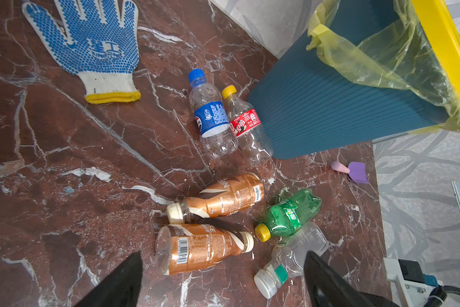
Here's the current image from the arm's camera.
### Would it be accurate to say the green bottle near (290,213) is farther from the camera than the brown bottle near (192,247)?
Yes.

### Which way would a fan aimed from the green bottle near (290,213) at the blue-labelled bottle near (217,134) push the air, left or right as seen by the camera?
Left.

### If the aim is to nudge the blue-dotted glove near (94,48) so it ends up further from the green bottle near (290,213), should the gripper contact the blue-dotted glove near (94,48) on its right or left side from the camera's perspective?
Right.

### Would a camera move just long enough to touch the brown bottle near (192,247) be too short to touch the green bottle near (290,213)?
Yes.

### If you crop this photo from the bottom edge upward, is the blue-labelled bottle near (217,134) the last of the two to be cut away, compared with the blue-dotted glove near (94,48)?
No.

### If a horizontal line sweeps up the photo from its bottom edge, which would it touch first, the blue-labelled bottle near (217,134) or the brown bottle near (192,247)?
The brown bottle.

